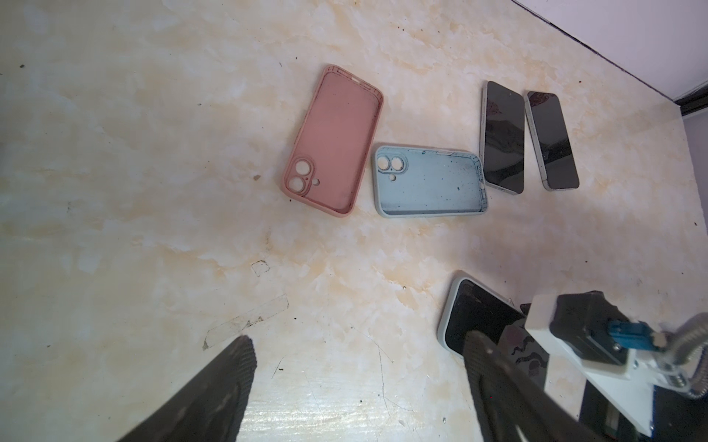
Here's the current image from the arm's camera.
**Is the straight-line distance between the gripper's fingertips and the empty pink case at pixel 333,141 at most 0.4 metres?
A) Yes
B) No**
A) Yes

**Is the empty blue case at pixel 430,181 more than 0.3 metres from the gripper's fingertips in a straight line?
A) Yes
B) No**
B) No

